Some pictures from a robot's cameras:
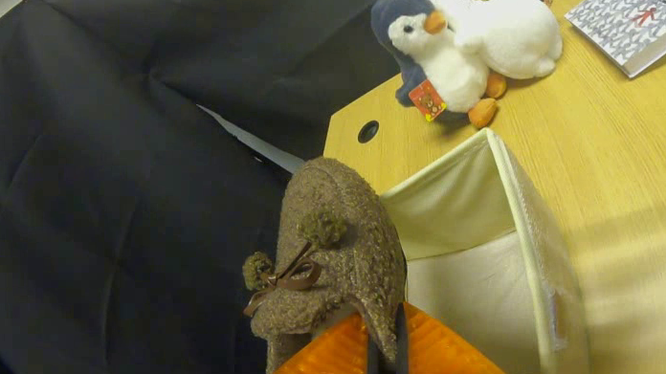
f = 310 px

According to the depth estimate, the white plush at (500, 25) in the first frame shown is 29.8 centimetres from the camera.
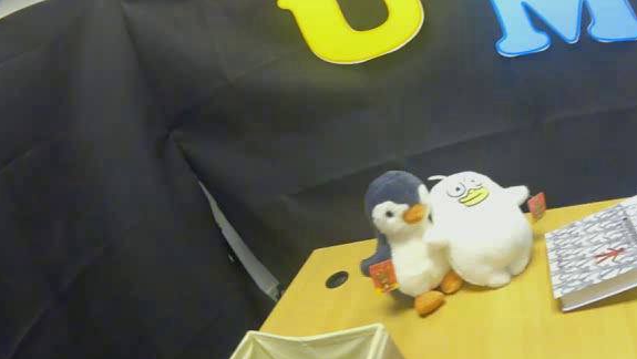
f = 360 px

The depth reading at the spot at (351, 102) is 86.4 centimetres.
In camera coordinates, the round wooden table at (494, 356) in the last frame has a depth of 36.4 centimetres.
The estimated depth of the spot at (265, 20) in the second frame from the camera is 87.5 centimetres.
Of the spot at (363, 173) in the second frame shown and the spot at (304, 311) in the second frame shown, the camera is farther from the spot at (363, 173) in the second frame shown.
